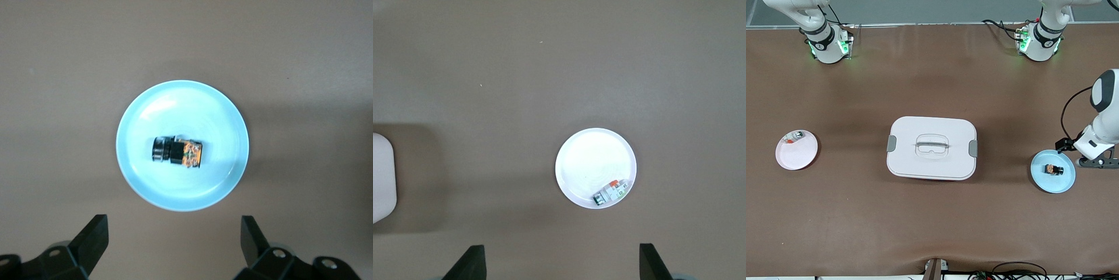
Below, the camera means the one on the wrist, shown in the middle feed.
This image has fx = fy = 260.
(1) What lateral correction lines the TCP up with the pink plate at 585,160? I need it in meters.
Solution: 0.028 m right.
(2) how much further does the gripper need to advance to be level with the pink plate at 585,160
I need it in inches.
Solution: Approximately 17.6 in.
